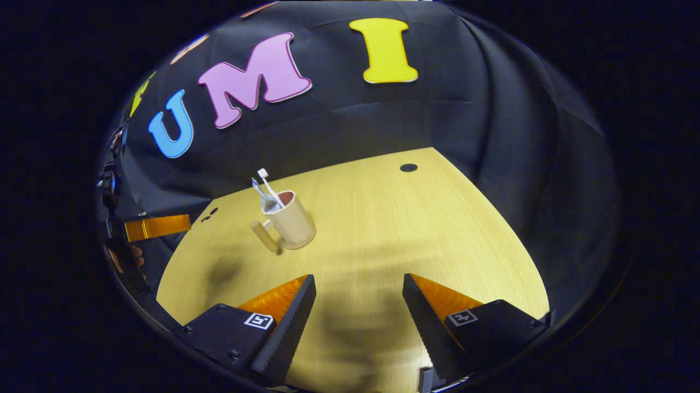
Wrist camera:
Query: 20 centimeters — is the cup at x=294, y=221 closer than that to the camera?
a) Yes
b) No
Result: b
Query: Could you work out the distance between the cup at x=294, y=221 and the spot at pixel x=299, y=95?
a) 425.2 centimeters
b) 41.4 centimeters
c) 90.0 centimeters
d) 195.6 centimeters
Result: b
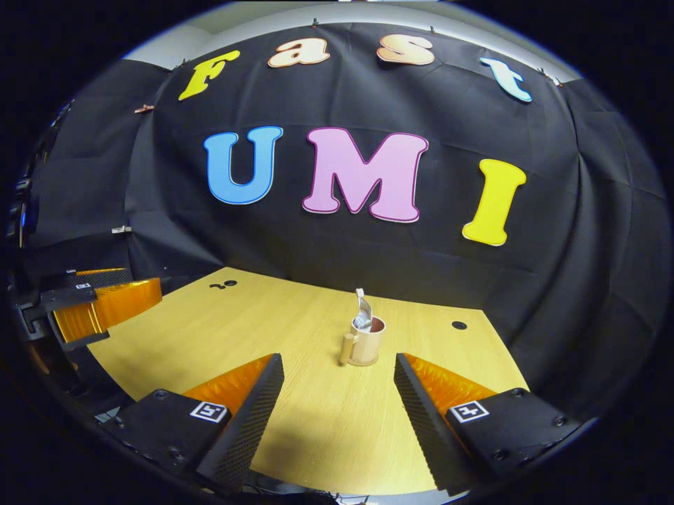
Query: 61 centimeters — is the toothpaste tube at x=363, y=314 closer than that to the camera?
a) No
b) Yes
Result: b
Query: Could you work out the distance between the spot at pixel x=265, y=251 and the beige cup at x=366, y=345?
a) 55.9 centimeters
b) 26.8 centimeters
Result: a
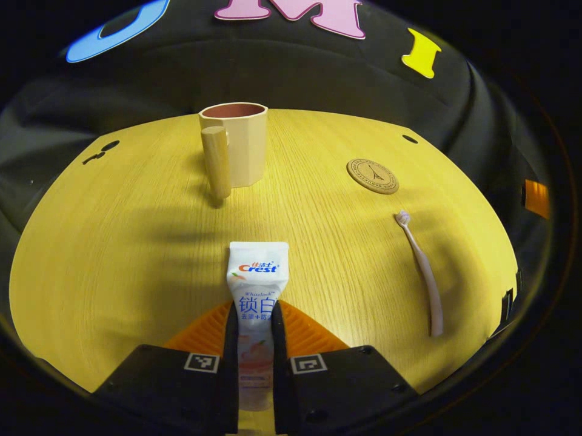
Query: 10 centimeters — is the cup at x=239, y=142 closer than that to the camera?
a) Yes
b) No
Result: b
Query: Could you work out the distance between the cup at x=239, y=142 and the round coaster at x=372, y=176?
a) 43.9 centimeters
b) 22.6 centimeters
c) 85.4 centimeters
Result: b
